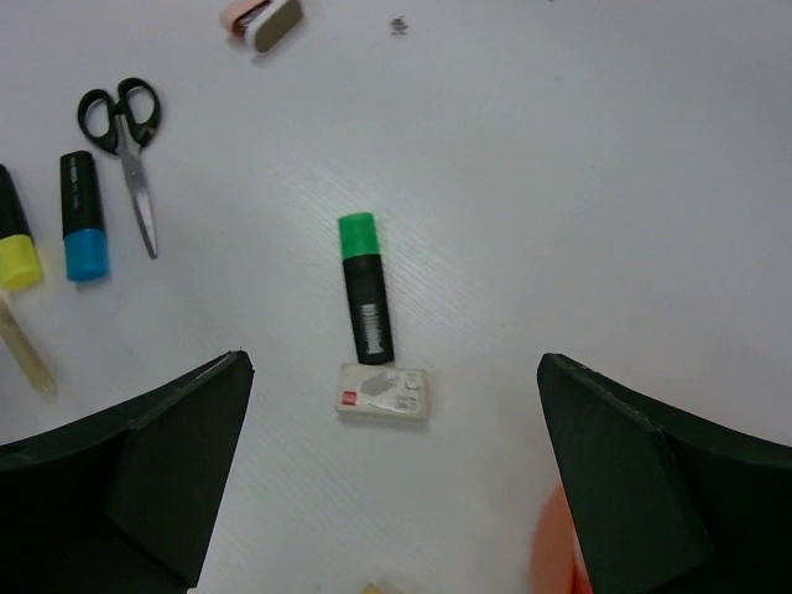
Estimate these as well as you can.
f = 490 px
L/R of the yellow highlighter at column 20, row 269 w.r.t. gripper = Left
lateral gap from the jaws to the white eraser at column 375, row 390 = Left 10 mm
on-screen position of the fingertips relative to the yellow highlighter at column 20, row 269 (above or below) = Below
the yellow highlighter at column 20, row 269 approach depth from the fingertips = 148 mm
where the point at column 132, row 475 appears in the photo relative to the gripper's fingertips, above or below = Below
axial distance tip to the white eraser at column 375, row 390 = 70 mm
